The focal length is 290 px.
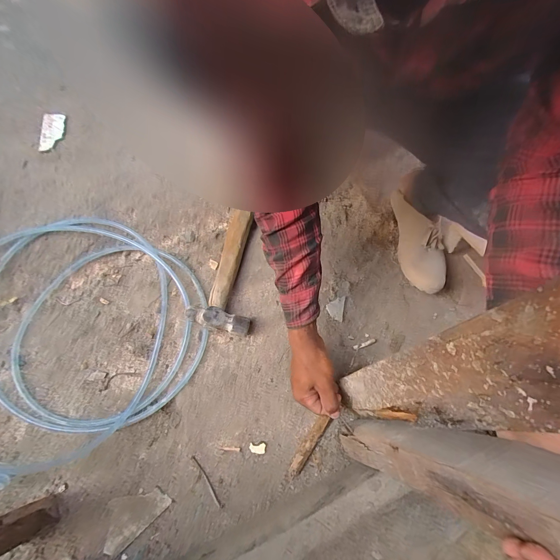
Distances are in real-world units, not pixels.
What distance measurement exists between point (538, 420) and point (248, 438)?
0.407 meters

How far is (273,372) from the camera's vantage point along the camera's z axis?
1.670 ft

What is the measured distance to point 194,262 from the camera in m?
0.582

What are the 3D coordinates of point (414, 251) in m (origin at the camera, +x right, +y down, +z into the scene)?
(0.269, -0.056, 0.585)

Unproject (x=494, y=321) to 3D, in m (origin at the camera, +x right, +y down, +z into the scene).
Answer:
(0.119, 0.023, 0.162)

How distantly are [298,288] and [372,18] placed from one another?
0.299 m

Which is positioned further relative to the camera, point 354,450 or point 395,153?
point 395,153

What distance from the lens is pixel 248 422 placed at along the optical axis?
47.7 cm

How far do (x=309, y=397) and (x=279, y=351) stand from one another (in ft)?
0.385

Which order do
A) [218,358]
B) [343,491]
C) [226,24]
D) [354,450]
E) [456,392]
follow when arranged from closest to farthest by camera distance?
[456,392] → [343,491] → [354,450] → [218,358] → [226,24]

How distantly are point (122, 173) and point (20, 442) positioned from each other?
0.513 meters

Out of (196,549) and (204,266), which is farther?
(204,266)

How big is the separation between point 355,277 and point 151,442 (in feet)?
1.521

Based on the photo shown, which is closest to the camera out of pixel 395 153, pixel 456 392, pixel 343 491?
pixel 456 392

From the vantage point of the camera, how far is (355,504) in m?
0.365

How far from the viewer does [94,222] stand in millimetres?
582

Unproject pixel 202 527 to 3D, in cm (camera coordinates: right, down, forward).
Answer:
(-11.4, 36.3, 42.8)

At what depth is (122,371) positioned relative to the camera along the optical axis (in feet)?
1.638

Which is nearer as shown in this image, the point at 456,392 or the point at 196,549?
the point at 456,392

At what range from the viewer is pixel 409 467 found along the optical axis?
28.8 cm

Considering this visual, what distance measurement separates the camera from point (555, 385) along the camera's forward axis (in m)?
0.140

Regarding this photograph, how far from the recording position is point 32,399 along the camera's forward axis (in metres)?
0.484

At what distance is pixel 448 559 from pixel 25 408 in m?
0.617
